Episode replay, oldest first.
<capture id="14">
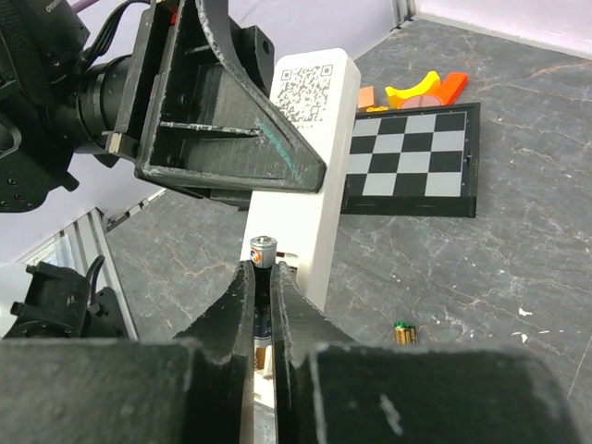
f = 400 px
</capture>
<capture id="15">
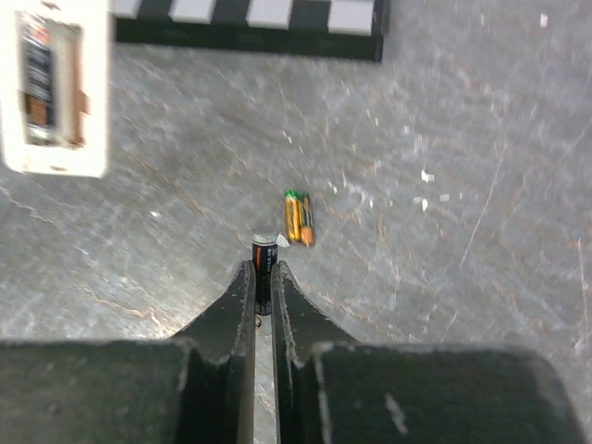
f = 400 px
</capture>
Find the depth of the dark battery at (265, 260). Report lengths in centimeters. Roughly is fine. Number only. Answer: 14
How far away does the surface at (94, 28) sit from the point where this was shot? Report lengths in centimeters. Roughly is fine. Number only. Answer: 13
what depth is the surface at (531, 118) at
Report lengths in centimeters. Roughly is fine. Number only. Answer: 35
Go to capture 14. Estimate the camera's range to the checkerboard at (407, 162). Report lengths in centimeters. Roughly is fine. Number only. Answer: 50
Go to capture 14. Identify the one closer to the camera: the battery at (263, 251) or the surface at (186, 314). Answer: battery at (263, 251)
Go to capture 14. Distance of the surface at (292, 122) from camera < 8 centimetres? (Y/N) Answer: N
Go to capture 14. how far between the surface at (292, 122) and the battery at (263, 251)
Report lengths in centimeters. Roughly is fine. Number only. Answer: 6
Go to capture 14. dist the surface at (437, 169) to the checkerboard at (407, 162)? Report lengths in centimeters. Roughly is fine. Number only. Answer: 4
